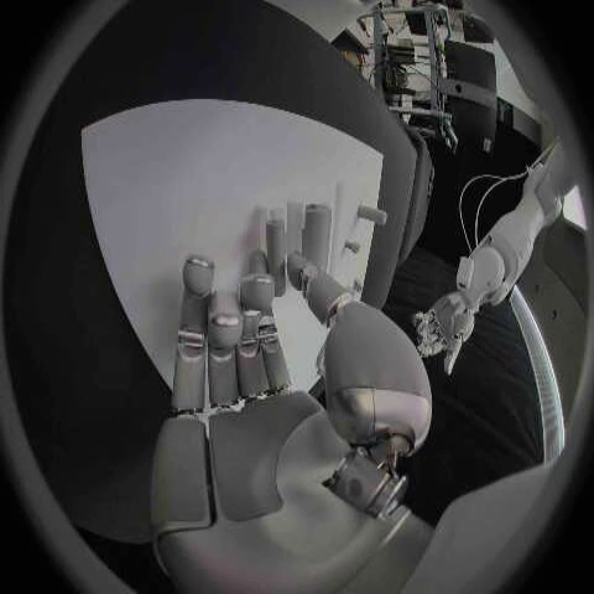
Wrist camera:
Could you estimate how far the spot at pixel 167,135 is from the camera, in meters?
0.066 meters
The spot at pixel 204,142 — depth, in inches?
3.3 inches
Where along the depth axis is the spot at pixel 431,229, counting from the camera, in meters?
2.367 meters
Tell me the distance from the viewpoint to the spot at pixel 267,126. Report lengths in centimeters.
10.8 centimeters
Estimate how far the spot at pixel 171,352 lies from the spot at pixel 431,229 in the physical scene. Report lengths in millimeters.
3629 millimeters
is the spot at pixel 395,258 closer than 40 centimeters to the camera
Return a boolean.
False
